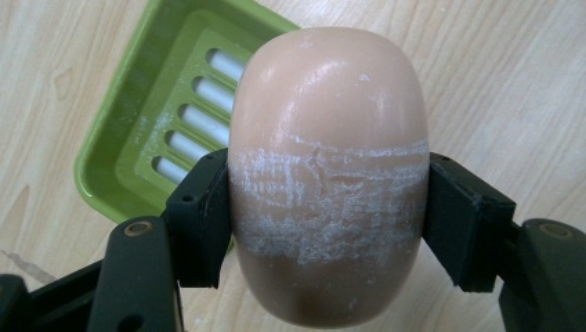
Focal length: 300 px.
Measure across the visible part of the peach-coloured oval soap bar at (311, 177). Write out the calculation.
Actual size ~ 4.8 cm
Endpoints: (230, 177), (426, 177)
Size in the image = 426 - 230 = 196 px
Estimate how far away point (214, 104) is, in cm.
16.7
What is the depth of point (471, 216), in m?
0.065
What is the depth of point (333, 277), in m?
0.073
